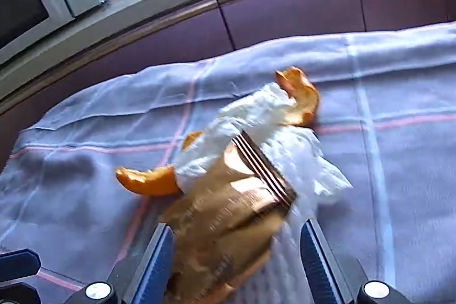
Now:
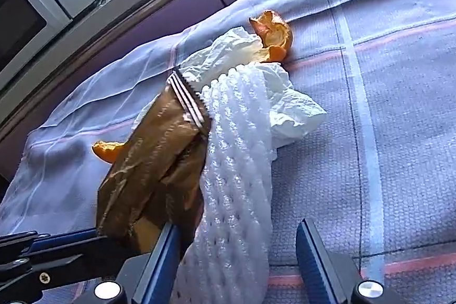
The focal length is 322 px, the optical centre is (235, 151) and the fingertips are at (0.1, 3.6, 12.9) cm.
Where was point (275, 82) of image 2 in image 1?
[308, 149]
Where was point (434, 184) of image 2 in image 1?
[435, 256]
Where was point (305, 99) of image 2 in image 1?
[333, 170]
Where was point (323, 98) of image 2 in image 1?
[345, 168]
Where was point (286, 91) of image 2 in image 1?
[318, 160]
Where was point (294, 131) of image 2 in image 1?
[326, 199]
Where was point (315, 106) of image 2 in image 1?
[342, 177]
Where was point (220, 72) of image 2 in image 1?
[264, 132]
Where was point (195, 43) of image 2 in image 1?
[215, 81]
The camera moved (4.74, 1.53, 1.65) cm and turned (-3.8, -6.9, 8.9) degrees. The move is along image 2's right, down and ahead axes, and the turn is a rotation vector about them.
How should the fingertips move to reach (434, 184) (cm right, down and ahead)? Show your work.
Same point in image 1: (435, 256)
Lens distortion: too large to triangulate
Estimated depth ≈ 11.0 cm
Right of the camera ≈ 7.9 cm
Down from the camera ≈ 1.3 cm
From the fingertips = (right, down, depth) − fingertips = (7.9, 1.3, 11.0) − (0.1, 3.6, 12.9) = (7.8, -2.3, -1.9) cm
Would closing now pinch that exact spot? no
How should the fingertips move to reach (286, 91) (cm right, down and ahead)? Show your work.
Same point in image 1: (318, 160)
Lens distortion: small
With the camera's turn undone = (318, 160) rotated by (3.8, 6.9, -8.9) degrees = (360, 122)
Shift in x = 360 − 286 = 74 px
Pixels from centre = 360 − 235 = 125 px
Depth = (focal length × move right − pixels from centre × move ahead) ÷ shift = (322 × 4.74 − 125 × 1.65) ÷ 74 = (1526.28 − 206.25) ÷ 74 = 1320.03 ÷ 74 = 17.8 cm
Right of the camera = (x − centre x) × depth ÷ focal length = (286 − 235) × 17.8 ÷ 322 = 2.8 cm
Down from the camera = (y − centre y) × depth ÷ focal length = (91 − 151) × 17.8 ÷ 322 = -3.3 cm
From the fingertips = (right, down, depth) − fingertips = (2.8, -3.3, 17.8) − (0.1, 3.6, 12.9) = (2.7, -6.9, 4.9) cm
Would closing now pinch that exact spot? no
